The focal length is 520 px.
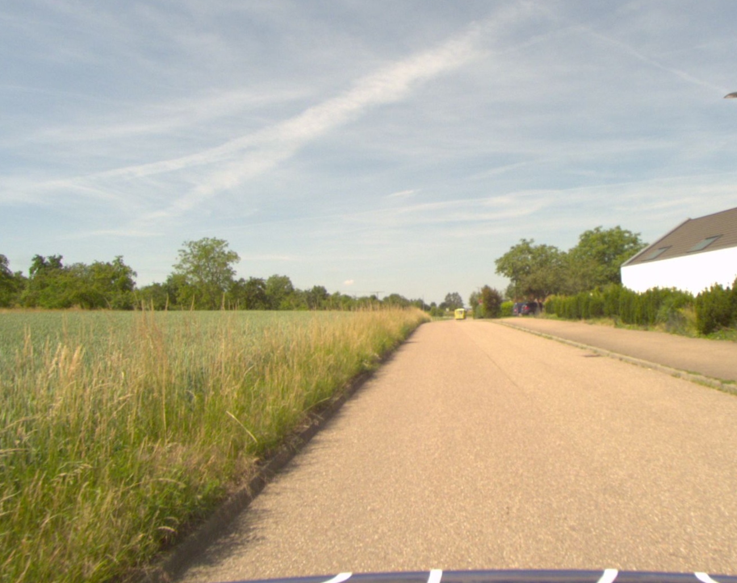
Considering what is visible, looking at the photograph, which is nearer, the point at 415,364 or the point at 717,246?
the point at 415,364

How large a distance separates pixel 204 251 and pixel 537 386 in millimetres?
73119

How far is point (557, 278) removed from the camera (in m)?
42.3

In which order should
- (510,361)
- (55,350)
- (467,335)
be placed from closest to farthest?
(55,350) < (510,361) < (467,335)

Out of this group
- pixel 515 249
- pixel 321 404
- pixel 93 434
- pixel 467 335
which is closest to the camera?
pixel 93 434

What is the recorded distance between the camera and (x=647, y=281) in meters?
27.9

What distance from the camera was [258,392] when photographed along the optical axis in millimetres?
7006

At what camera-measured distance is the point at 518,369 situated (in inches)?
487

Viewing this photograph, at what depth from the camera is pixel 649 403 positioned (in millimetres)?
7601

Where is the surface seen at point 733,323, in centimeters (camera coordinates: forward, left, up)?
(1320, -1031, -89)

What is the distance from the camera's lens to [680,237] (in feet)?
94.3

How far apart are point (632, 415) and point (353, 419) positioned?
410cm

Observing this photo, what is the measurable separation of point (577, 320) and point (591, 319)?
216cm

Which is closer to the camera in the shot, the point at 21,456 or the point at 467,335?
the point at 21,456

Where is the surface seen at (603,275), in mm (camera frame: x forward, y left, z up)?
(47830, -23157, 1556)

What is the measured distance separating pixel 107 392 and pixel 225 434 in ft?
4.82

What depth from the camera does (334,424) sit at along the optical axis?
7504 millimetres

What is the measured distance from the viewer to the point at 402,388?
10271mm

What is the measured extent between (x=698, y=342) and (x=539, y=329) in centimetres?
1154

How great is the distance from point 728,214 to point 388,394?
2733 cm

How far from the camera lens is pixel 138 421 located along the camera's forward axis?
4.36 metres

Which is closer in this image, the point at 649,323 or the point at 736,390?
the point at 736,390

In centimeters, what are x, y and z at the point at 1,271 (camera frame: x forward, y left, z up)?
(6448, 4033, 197)
